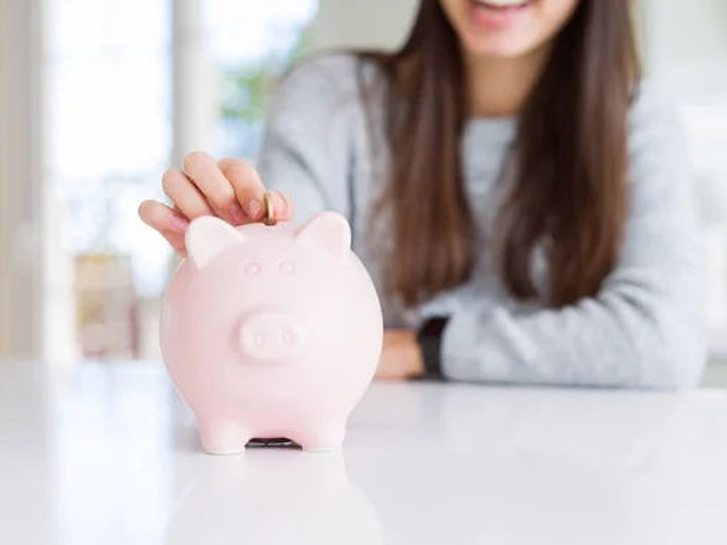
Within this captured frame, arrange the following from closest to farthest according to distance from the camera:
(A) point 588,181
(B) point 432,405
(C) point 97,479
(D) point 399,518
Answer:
(D) point 399,518, (C) point 97,479, (B) point 432,405, (A) point 588,181

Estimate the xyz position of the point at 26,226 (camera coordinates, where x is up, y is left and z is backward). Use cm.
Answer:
(18, 134, -418)

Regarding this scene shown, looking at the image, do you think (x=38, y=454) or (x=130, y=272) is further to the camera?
(x=130, y=272)

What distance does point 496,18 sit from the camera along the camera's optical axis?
124 cm

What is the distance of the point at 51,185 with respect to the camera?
4223 mm

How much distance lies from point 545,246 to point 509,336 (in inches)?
10.3

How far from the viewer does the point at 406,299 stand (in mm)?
1328

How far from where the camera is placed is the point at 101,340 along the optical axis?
4455 millimetres

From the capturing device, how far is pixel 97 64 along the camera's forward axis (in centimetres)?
429

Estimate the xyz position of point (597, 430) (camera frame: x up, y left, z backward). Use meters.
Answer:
(-0.11, -0.16, -0.71)

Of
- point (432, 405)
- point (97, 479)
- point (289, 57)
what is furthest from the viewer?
point (289, 57)

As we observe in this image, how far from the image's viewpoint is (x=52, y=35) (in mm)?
4208

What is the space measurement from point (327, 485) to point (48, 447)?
0.21 meters

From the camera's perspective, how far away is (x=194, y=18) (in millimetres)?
3896

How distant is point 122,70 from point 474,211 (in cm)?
314

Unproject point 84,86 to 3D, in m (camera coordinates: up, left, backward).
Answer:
(0.76, 1.14, -4.30)

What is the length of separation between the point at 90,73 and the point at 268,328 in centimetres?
396

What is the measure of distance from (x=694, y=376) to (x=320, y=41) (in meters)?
2.48

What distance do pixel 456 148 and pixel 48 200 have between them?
3152mm

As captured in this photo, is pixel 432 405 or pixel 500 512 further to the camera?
pixel 432 405

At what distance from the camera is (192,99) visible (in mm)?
3875

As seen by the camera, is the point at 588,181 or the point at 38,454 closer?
the point at 38,454

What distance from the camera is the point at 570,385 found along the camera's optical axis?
1.10 m
